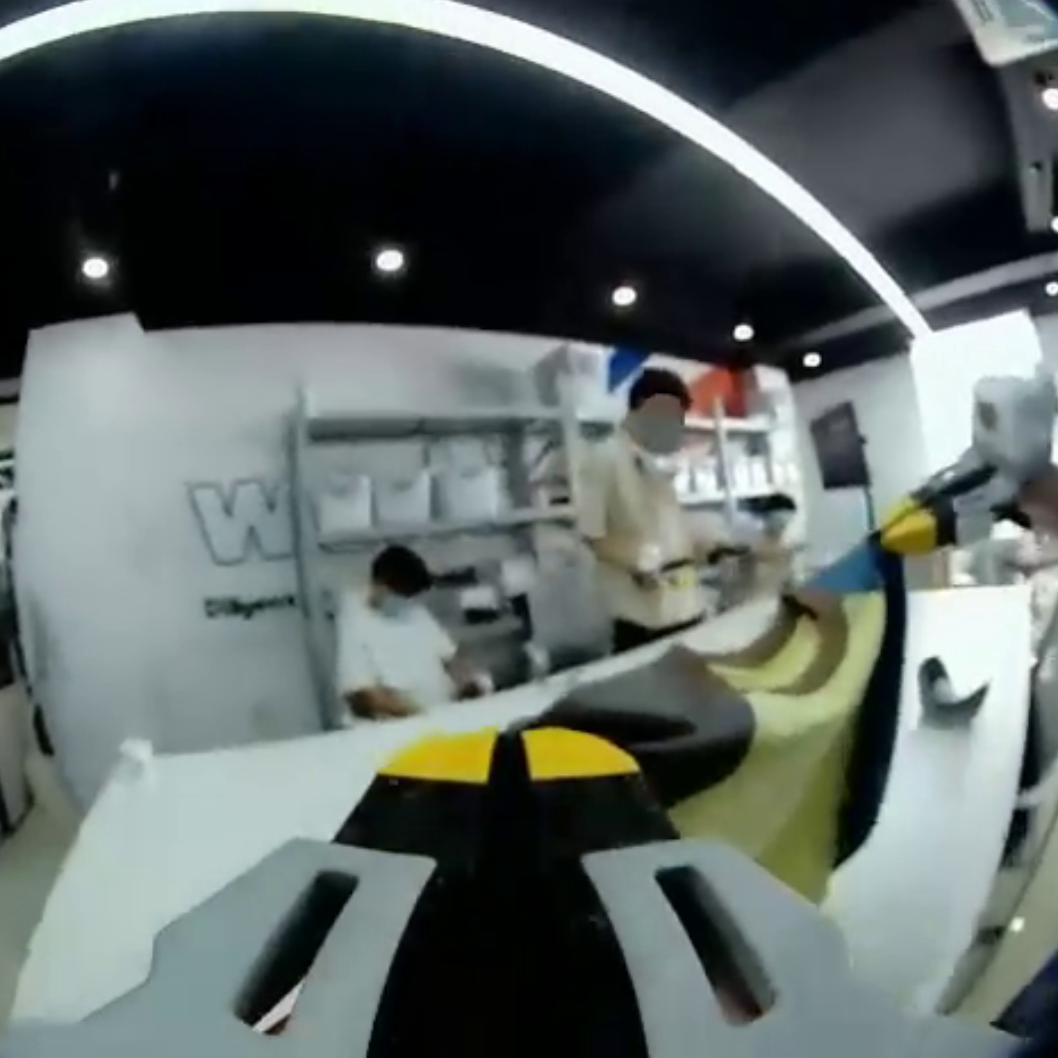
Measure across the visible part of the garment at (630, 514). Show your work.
Actual size ≈ 70.9 cm
Edges: (607, 439), (666, 626)
Size in the image = sqrt((666 - 607)^2 + (626 - 439)^2) = 196 px
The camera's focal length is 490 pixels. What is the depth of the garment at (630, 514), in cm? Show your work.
Depth = focal length * actual size / size in the image = 490 * 70.9 / 196 = 177.2 cm
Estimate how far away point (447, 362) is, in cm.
322.0
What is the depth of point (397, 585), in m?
1.796
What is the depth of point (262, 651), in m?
2.438
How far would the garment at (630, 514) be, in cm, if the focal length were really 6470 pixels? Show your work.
Depth = focal length * actual size / size in the image = 6470 * 70.9 / 196 = 2340.4 cm
